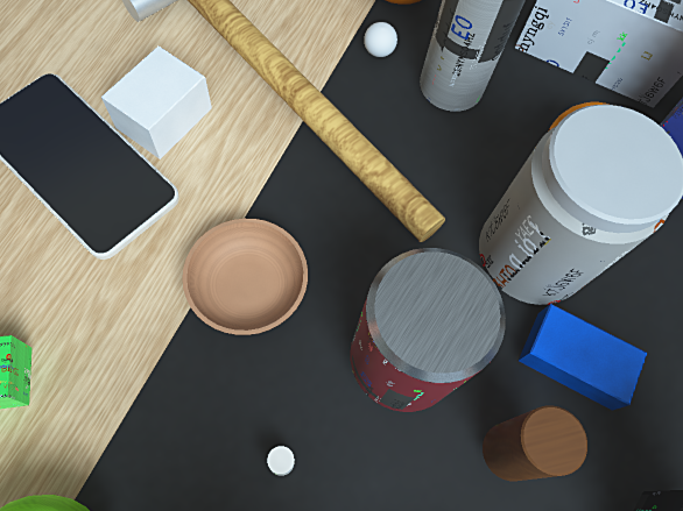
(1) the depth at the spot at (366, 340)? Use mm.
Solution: 329 mm
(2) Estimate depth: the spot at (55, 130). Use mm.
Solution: 460 mm
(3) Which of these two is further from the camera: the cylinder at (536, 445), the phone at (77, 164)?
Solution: The phone
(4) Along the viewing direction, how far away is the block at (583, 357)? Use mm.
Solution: 401 mm
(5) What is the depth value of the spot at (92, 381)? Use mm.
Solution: 400 mm
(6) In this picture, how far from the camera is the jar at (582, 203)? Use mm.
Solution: 320 mm
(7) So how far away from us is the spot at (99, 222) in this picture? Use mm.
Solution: 434 mm
